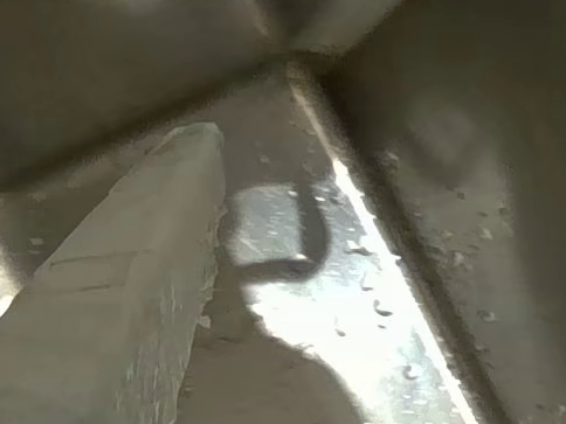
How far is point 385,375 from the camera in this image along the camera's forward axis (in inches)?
14.01

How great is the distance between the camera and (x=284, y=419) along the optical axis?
352 millimetres

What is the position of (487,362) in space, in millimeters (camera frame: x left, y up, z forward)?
(-99, -73, 352)

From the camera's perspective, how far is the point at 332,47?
0.330 meters

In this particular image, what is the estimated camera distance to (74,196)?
0.342 metres

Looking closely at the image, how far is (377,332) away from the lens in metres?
0.354

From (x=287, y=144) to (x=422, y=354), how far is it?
11.9 centimetres

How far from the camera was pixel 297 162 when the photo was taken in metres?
0.350

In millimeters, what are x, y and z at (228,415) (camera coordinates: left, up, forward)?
(23, -93, 350)

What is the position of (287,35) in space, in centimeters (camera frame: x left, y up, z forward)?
(-0.3, 7.8, 33.5)

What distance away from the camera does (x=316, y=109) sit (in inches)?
13.71

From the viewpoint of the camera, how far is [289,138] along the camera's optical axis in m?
0.349

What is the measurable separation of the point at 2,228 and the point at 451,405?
0.219 metres

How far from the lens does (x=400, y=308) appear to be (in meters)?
0.355
